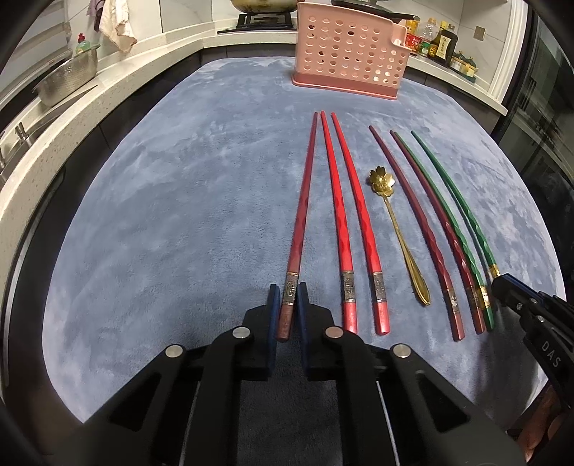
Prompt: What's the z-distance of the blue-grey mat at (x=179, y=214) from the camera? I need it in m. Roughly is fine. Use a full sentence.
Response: The depth of the blue-grey mat at (x=179, y=214) is 0.15 m.

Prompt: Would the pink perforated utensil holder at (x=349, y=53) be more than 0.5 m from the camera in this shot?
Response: Nope.

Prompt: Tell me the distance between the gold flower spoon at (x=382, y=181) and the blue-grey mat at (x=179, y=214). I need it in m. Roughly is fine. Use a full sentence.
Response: The real-world distance between the gold flower spoon at (x=382, y=181) and the blue-grey mat at (x=179, y=214) is approximately 0.16 m.

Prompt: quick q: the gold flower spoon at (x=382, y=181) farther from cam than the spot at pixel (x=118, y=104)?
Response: Nope.

